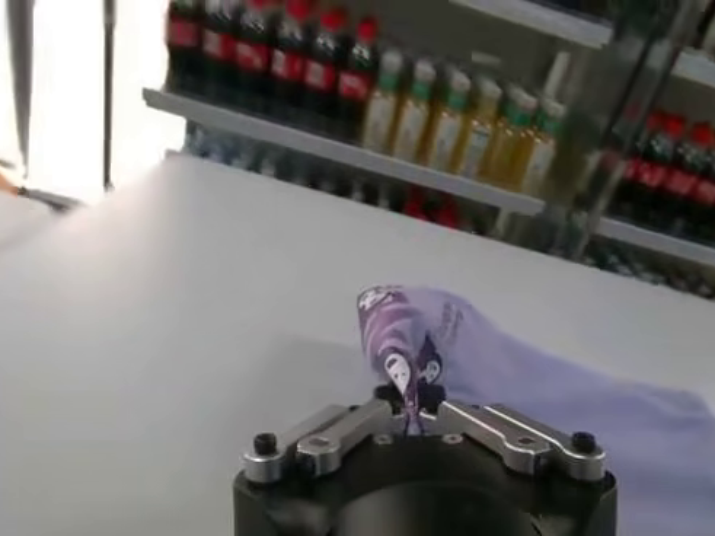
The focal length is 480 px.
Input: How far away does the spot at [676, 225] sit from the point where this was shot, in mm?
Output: Close to 1094 millimeters.
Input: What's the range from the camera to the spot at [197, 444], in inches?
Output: 9.0 inches from the camera.
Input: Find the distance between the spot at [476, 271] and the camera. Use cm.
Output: It's 47.3 centimeters away.
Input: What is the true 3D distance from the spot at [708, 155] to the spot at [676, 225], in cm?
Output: My estimate is 16.5 centimeters.
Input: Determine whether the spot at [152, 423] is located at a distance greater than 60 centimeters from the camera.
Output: no
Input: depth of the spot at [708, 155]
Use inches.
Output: Close to 40.6 inches.
